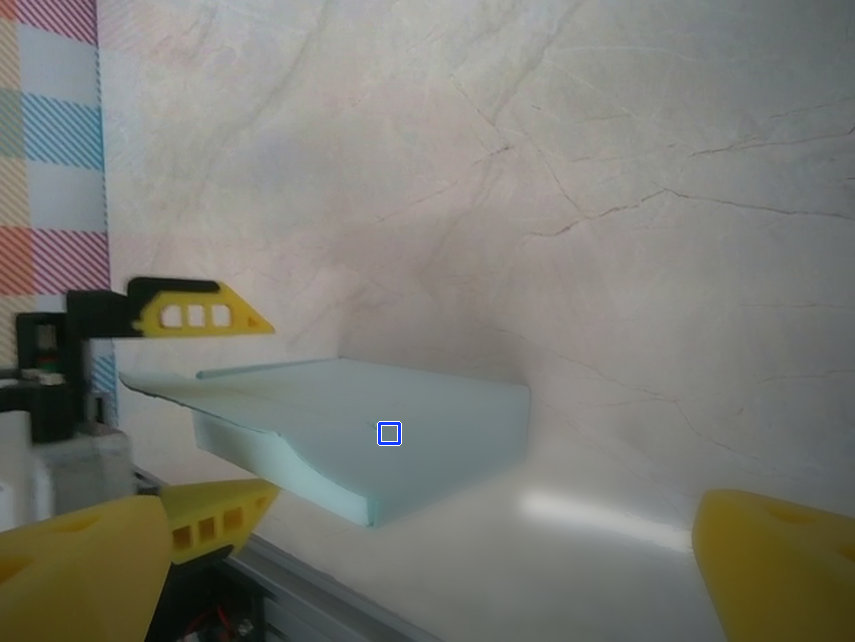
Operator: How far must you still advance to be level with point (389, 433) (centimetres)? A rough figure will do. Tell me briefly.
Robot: Around 9 centimetres to go.
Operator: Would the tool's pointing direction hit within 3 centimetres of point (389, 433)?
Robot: No.
